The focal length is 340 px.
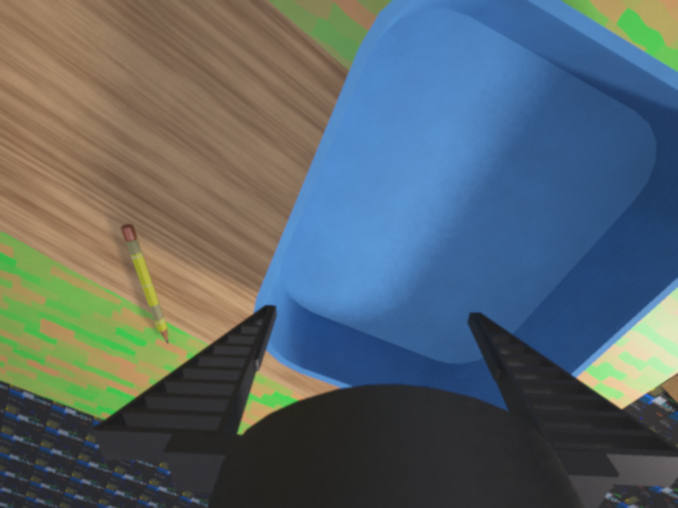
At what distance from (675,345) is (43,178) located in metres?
0.50

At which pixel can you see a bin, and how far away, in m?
(480, 198), 0.230 m

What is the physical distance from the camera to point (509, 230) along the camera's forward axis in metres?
0.24

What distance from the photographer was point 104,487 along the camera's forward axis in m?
1.81

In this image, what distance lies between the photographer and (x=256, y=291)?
0.911 ft

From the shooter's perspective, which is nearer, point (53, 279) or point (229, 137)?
point (229, 137)

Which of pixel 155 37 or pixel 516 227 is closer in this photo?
pixel 155 37

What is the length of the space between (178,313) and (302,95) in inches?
8.05

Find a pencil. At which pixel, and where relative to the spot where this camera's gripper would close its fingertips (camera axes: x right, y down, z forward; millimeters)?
[145,278], offset (-164, -4, 133)

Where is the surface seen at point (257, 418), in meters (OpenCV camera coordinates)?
(-0.083, 0.169, 0.353)

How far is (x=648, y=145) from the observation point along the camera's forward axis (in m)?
0.21

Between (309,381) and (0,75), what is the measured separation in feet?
1.03

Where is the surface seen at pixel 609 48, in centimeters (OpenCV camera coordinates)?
(10.8, -8.2, 13.7)

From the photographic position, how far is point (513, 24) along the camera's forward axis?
0.16m

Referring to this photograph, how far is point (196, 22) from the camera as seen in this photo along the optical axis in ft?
0.64

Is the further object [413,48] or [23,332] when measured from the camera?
[23,332]

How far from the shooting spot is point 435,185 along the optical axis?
0.746ft

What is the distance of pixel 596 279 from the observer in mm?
228

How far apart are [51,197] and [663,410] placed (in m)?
1.96
